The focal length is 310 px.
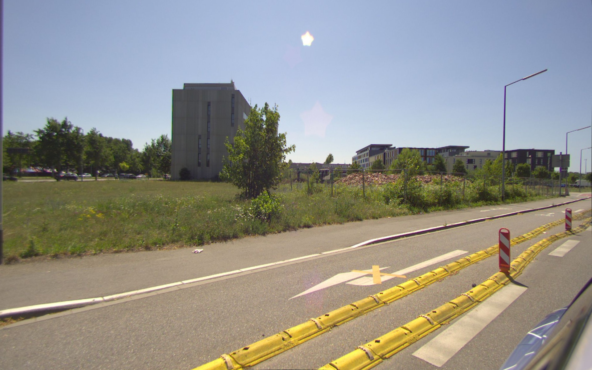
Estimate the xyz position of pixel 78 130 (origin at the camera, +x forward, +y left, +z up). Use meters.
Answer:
(53.01, 36.99, 8.46)

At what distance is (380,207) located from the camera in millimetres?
12763

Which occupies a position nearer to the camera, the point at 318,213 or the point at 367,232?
the point at 367,232

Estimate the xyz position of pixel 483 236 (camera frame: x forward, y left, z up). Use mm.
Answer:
(8715, -5459, -1493)

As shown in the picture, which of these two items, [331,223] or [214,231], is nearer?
[214,231]

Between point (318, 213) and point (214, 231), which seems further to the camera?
point (318, 213)

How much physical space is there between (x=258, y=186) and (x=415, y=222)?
8425mm

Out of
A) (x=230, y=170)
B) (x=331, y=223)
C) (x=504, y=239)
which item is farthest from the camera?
(x=230, y=170)

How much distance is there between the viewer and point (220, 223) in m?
7.67

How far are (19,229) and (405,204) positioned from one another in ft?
43.5

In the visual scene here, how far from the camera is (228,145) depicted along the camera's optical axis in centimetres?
1688

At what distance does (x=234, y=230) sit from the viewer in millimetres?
7683

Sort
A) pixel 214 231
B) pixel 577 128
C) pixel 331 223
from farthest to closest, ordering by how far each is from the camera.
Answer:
pixel 577 128 > pixel 331 223 > pixel 214 231

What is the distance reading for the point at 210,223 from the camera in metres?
7.82

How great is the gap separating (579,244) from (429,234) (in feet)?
11.3

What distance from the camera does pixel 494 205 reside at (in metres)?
19.1

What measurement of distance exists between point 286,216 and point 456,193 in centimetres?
1322

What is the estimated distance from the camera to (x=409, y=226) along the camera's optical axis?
32.0ft

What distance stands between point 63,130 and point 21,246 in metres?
59.9

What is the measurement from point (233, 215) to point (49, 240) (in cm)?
395

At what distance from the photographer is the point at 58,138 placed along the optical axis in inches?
2047

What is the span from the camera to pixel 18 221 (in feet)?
27.4

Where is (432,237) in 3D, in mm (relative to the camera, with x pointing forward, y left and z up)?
(8411, -3855, -1473)
